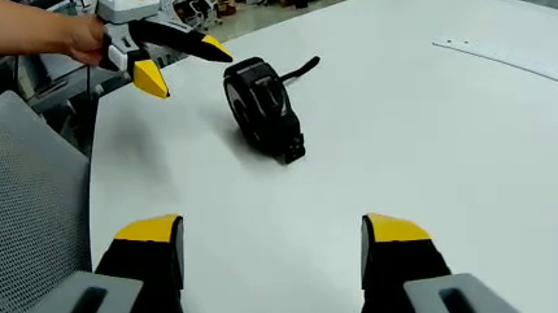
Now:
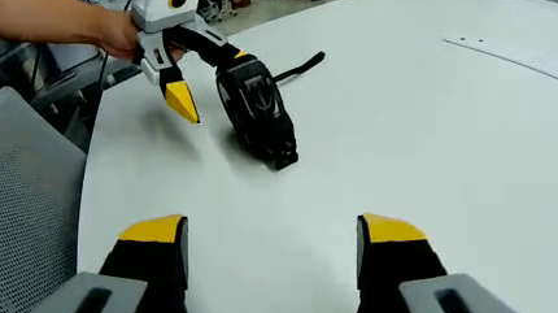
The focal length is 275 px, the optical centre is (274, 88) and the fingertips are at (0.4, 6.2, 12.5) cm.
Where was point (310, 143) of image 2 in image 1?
[313, 143]
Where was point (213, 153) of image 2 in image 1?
[222, 152]
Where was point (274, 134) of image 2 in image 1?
[281, 130]
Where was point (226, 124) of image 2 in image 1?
[232, 123]
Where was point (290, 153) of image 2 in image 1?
[298, 148]
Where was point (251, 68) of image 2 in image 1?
[258, 69]
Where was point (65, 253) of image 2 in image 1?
[76, 260]
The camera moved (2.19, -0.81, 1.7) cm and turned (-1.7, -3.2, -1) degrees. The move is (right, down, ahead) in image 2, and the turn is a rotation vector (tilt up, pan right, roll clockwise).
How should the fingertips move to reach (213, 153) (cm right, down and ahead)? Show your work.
In image 1: (222, 152)
Lens distortion: small
Without the rotation = (222, 152) rotated by (1.7, 3.2, 1) degrees = (237, 142)
Shift in x = 237 - 213 = 24 px
Pixels from centre = 237 - 274 = -37 px
Depth = (focal length * move right - pixels from centre * move ahead) / shift = (275 * 2.19 - (-37) * 1.7) / 24 = (602.25 - (-62.9)) / 24 = 665.15 / 24 = 27.7 cm
Right of the camera ~ -6.4 cm
Down from the camera ~ 6.9 cm
From the fingertips = (right, down, depth) - fingertips = (-6.4, 6.9, 27.7) - (0.4, 6.2, 12.5) = (-6.8, 0.7, 15.2) cm
Would closing now pinch that exact spot? no
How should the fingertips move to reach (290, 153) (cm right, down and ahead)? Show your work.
In image 1: (298, 148)
Lens distortion: small
Without the rotation = (298, 148) rotated by (1.7, 3.2, 1) degrees = (312, 140)
Shift in x = 312 - 290 = 22 px
Pixels from centre = 312 - 274 = 38 px
Depth = (focal length * move right - pixels from centre * move ahead) / shift = (275 * 2.19 - 38 * 1.7) / 22 = (602.25 - 64.6) / 22 = 537.65 / 22 = 24.4 cm
Right of the camera = (x - centre x) * depth / focal length = (290 - 274) * 24.4 / 275 = 1.4 cm
Down from the camera = (y - centre y) * depth / focal length = (153 - 88) * 24.4 / 275 = 5.8 cm
From the fingertips = (right, down, depth) - fingertips = (1.4, 5.8, 24.4) - (0.4, 6.2, 12.5) = (1.0, -0.4, 11.9) cm
Would closing now pinch that exact spot? no
